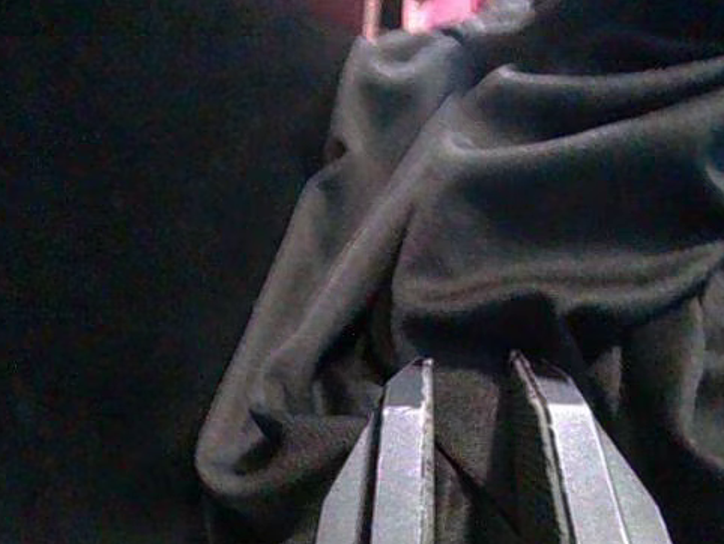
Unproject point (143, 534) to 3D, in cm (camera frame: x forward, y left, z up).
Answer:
(12.3, 4.4, -5.3)

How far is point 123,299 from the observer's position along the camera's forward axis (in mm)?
115

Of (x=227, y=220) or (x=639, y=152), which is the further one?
(x=227, y=220)

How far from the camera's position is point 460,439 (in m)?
0.101

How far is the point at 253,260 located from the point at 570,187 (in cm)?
7.8

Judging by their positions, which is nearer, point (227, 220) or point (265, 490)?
point (265, 490)

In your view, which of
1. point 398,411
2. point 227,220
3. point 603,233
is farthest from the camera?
point 227,220

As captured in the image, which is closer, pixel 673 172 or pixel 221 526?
pixel 673 172

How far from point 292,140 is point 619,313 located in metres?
0.100

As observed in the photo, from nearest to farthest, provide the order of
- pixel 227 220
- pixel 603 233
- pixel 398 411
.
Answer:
pixel 398 411 → pixel 603 233 → pixel 227 220

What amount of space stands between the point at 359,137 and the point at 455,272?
84 millimetres

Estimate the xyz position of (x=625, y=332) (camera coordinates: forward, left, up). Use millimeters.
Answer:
(103, -46, -11)

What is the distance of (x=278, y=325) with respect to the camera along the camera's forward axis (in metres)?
0.147

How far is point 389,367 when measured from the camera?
12.1 centimetres

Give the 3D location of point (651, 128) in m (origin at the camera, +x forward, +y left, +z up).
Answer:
(0.104, -0.050, 0.025)

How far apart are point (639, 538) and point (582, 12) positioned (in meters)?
0.112

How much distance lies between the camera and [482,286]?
112 mm

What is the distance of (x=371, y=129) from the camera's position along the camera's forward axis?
7.43 inches

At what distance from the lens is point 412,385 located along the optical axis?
0.320 feet

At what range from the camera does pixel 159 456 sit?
12.7cm

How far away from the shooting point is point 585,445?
0.079m

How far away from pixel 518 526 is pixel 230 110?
0.343 ft

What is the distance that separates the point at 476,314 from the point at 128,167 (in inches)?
2.66
